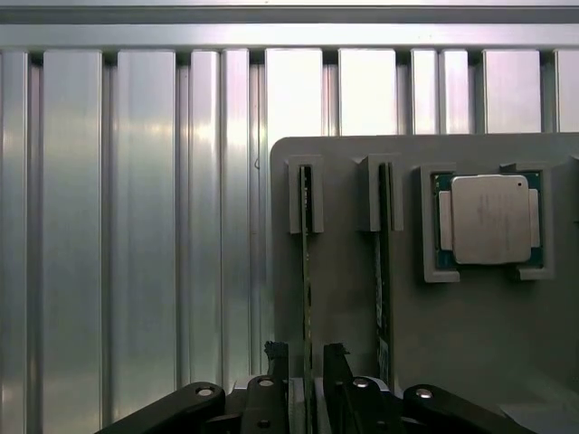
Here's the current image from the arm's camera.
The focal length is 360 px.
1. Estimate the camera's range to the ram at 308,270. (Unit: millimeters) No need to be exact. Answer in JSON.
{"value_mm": 167}
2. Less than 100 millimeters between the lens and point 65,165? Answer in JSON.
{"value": false}
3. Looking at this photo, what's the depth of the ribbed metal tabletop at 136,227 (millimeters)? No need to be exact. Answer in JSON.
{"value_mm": 188}
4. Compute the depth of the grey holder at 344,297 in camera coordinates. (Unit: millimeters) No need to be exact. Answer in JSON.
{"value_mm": 182}
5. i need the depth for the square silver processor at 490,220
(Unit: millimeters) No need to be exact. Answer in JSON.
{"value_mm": 170}
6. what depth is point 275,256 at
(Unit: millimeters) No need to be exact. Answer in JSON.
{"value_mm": 185}
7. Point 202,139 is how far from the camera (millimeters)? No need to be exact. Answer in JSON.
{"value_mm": 190}
